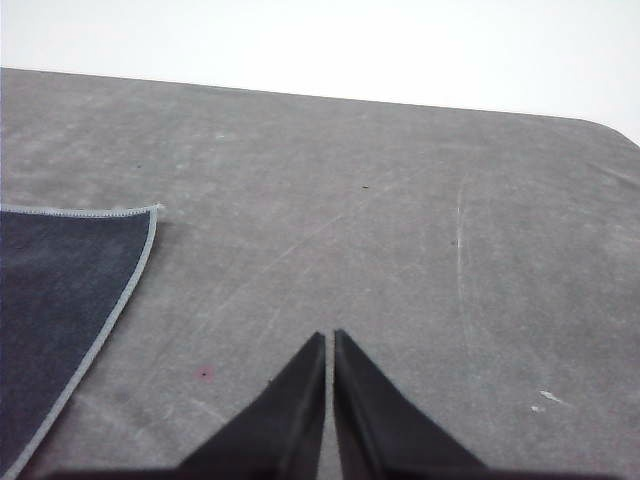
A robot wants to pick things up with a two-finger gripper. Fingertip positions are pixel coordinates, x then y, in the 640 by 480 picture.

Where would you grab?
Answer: [[117, 231], [180, 214]]

